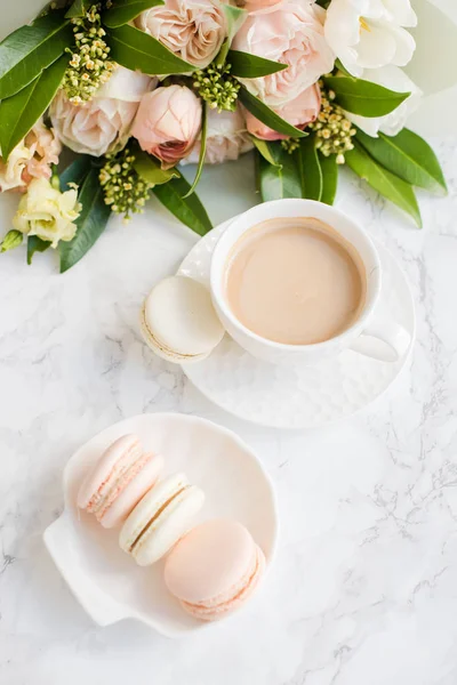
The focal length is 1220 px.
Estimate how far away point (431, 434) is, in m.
0.785
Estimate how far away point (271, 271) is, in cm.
75.9
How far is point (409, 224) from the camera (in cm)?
84.0
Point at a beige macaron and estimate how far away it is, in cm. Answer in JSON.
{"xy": [160, 520], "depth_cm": 70.3}
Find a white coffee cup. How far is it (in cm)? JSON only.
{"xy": [354, 337], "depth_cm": 72.4}
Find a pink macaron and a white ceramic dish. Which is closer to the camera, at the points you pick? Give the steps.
Pink macaron: pixel (214, 569), depth: about 69.4 cm
White ceramic dish: pixel (297, 384), depth: about 76.5 cm
Compare the depths: 69.4 < 76.5
Closer to the camera: pink macaron
